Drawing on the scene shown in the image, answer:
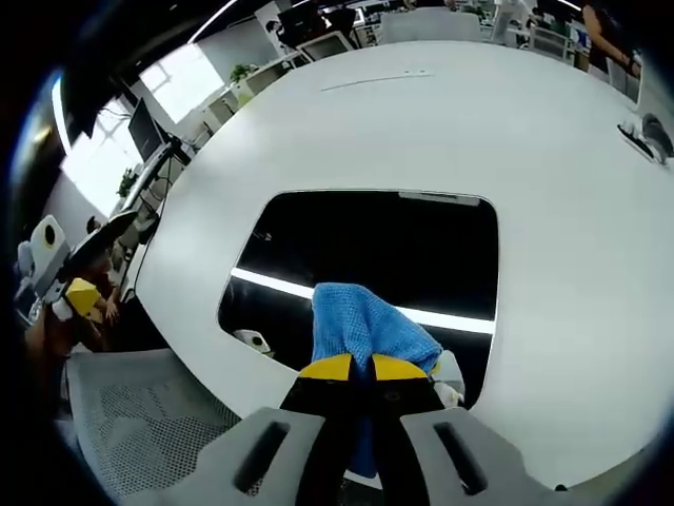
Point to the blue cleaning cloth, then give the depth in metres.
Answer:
(363, 325), 0.113 metres

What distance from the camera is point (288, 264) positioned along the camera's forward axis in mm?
184

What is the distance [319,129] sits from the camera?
302 mm

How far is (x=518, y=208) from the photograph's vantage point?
13.8cm

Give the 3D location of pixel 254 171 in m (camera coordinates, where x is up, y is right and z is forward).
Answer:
(0.131, -0.147, 0.304)

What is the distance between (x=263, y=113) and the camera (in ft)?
1.607

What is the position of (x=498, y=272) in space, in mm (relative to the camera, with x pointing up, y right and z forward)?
(-11, 98, 121)

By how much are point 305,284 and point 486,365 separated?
5.43 inches

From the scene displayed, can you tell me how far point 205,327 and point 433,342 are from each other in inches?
8.49

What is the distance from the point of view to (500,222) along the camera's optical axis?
0.455ft

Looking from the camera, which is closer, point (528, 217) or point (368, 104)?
point (528, 217)

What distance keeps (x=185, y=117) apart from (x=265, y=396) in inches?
197.80

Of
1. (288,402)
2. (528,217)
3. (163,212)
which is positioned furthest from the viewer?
(163,212)

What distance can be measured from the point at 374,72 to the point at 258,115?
0.339 metres

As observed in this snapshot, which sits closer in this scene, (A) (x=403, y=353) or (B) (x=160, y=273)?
(A) (x=403, y=353)

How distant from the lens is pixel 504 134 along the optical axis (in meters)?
0.180

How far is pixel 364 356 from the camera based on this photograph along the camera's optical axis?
0.100 metres

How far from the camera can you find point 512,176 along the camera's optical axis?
15.3cm
